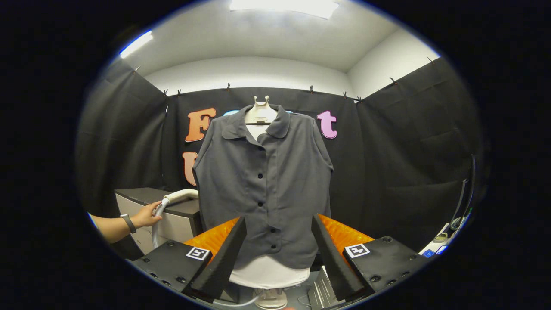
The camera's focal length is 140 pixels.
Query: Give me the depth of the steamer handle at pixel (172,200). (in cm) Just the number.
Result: 42.9
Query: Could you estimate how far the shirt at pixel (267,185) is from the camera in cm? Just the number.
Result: 41.9
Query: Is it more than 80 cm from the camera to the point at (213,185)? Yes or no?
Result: no
